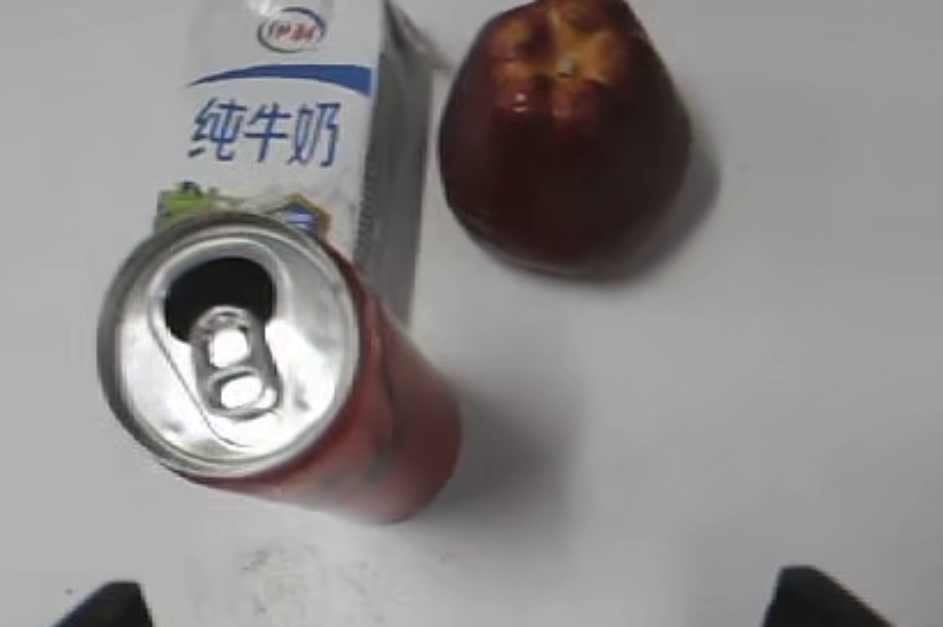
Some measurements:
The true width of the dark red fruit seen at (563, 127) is 6.9 cm.
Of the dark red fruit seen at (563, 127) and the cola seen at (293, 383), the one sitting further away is the dark red fruit.
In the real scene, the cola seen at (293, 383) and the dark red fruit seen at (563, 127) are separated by 11.2 cm, point to point.
